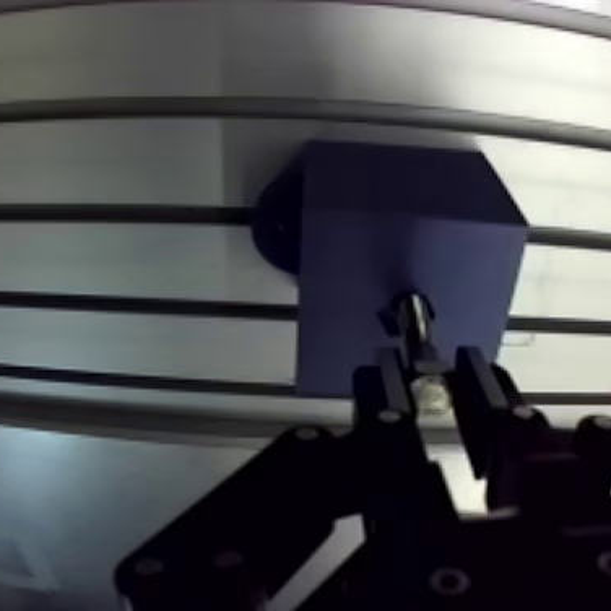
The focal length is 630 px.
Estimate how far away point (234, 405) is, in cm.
33.5
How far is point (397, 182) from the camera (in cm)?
21.6
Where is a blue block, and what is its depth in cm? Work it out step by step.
Position in the image: (405, 268)
Edges: (293, 278), (525, 220)
Size in pixels = √((525 - 293)² + (278 - 220)²) = 239 px
Real size ≈ 7.9 cm
Depth = focal length × real size / size in pixels = 630 × 7.9 / 239 = 20.8 cm
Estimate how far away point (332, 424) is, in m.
0.341
